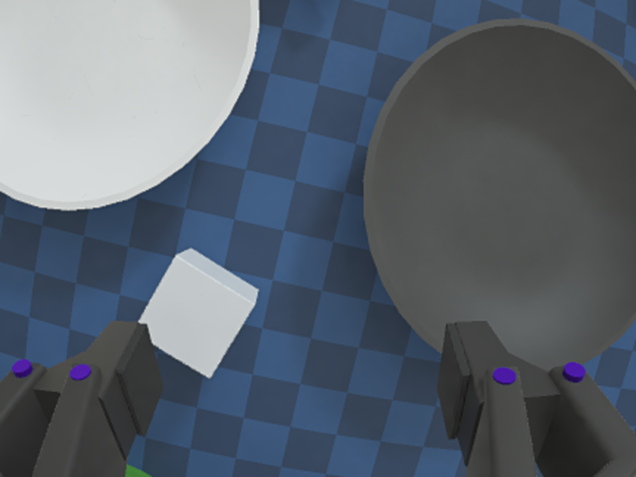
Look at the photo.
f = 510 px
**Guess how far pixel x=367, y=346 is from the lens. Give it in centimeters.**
Around 21.2 cm.

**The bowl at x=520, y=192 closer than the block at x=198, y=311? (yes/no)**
no

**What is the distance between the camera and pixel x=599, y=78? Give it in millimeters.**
Somewhere near 192 mm.

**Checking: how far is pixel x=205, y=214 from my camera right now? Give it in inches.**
It's roughly 8.0 in from the lens.

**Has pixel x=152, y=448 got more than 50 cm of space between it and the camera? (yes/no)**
no

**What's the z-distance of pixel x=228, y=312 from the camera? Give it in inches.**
It's 6.8 in away.

